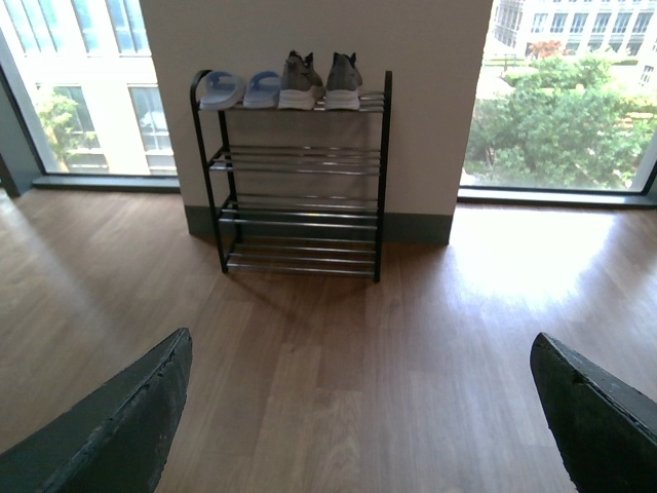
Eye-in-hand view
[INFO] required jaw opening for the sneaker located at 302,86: 11 centimetres
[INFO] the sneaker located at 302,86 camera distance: 106 centimetres
